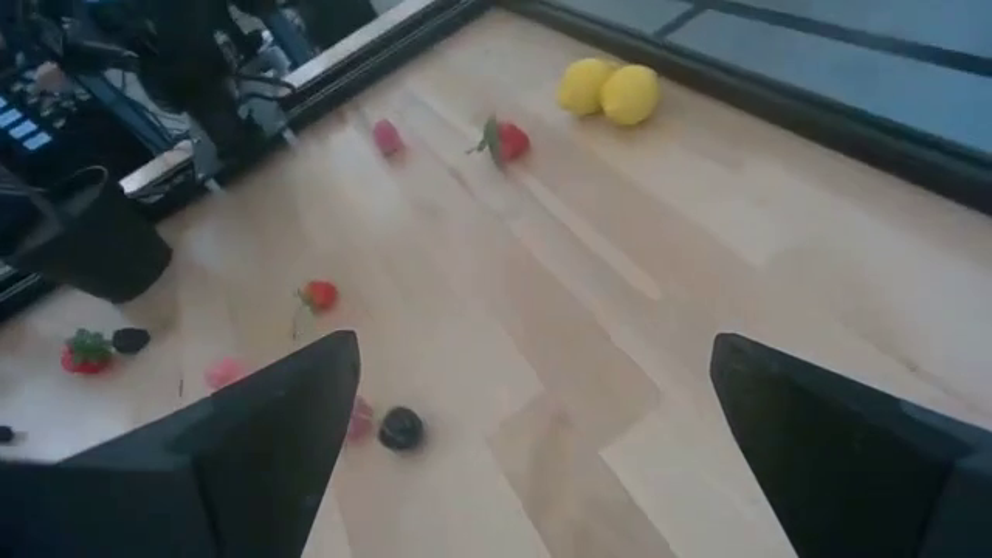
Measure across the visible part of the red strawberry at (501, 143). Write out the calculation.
Physical span ≈ 3.6 cm
Edge pixels: (484, 135), (522, 153)
Apparent span = √((522 - 484)² + (153 - 135)²) = 42 px
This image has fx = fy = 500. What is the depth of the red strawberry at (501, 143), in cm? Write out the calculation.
Distance from the camera = focal length × physical span / apparent span = 500 × 3.6 / 42 = 42.9 cm
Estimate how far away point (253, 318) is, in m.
0.426
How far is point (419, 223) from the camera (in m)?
0.426
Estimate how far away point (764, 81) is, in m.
0.364
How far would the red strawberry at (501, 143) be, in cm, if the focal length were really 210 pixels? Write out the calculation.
Distance from the camera = focal length × physical span / apparent span = 210 × 3.6 / 42 = 18.0 cm
